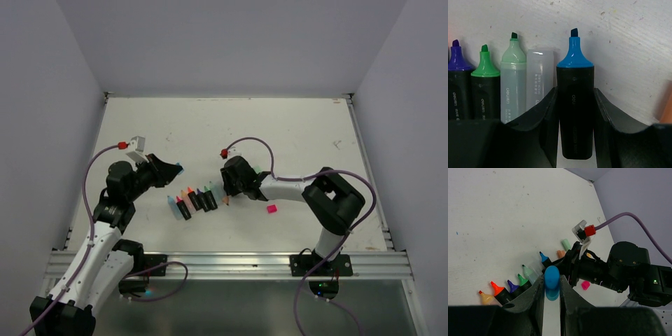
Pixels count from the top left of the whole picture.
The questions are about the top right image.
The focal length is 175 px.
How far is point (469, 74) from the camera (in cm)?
15.7
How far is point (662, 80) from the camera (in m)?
0.144
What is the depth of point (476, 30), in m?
0.161
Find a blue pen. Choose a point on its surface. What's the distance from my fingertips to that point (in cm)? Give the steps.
Where the fingertips would meet: at (576, 85), depth ~ 14.9 cm
Blue pen: at (574, 88), depth ~ 12.3 cm
Ahead = object depth - fingertip depth = 12.3 - 14.9 = -2.6 cm
Right of the fingertips ~ -0.1 cm
Down from the fingertips ~ -0.1 cm
Total distance = sqrt(ahead**2 + right**2 + down**2) = sqrt((-2.6)**2 + (-0.1)**2 + (-0.1)**2) = 2.6 cm
